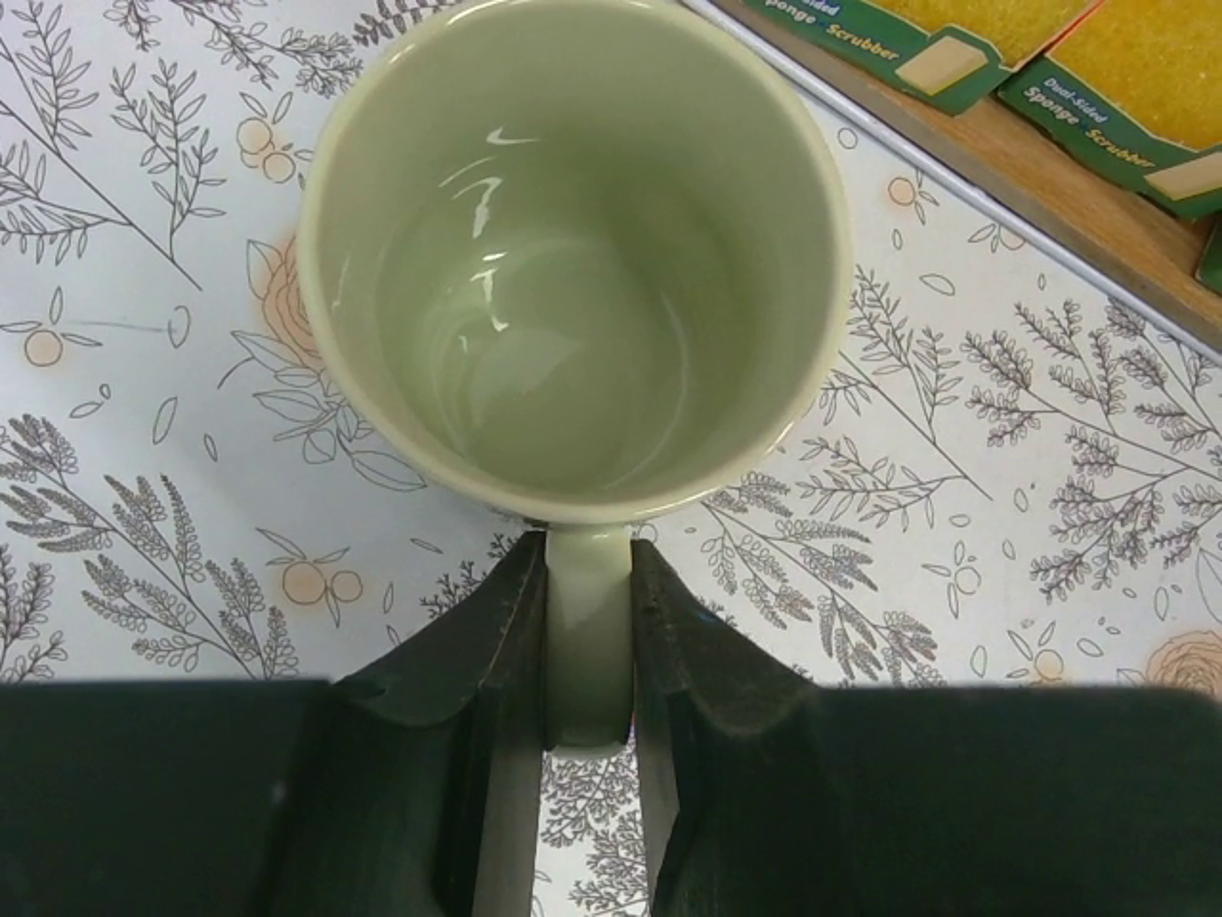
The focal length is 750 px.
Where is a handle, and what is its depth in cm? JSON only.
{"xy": [587, 658], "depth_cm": 12.2}
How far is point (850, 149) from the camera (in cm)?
21.9
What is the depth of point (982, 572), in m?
0.22
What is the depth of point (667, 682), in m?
0.08
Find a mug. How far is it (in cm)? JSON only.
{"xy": [575, 228], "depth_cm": 16.7}
